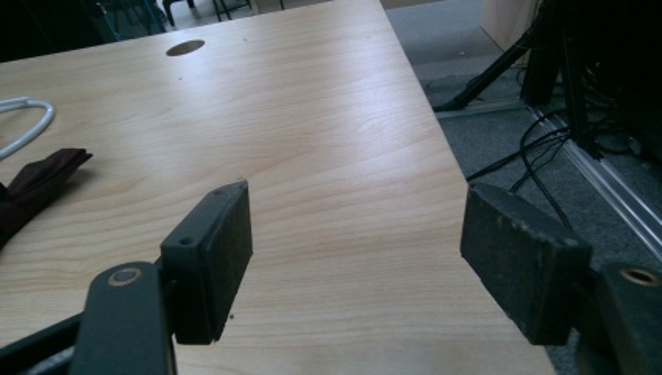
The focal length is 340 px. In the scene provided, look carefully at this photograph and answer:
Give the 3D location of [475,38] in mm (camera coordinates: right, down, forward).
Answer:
(811, -832, 1888)

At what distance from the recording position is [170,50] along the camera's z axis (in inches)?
16.58

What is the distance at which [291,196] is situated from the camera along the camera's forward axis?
0.642 ft

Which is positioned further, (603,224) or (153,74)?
(603,224)

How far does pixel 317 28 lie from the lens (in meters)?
0.39

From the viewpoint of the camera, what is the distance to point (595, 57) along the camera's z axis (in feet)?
3.73

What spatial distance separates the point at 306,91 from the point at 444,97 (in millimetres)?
1383

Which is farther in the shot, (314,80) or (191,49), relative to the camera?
(191,49)

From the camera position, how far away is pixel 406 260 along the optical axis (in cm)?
15.3

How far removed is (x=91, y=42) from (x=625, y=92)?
1.94 metres

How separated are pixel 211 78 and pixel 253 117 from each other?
10.5cm

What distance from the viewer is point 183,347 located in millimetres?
137

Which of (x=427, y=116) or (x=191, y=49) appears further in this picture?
(x=191, y=49)

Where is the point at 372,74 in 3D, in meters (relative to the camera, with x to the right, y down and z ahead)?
(0.036, -0.096, 0.289)

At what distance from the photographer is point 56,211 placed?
21.9 centimetres

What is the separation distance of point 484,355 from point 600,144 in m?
1.30

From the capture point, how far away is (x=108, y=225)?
20.1cm

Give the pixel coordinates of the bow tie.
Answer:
[35, 188]
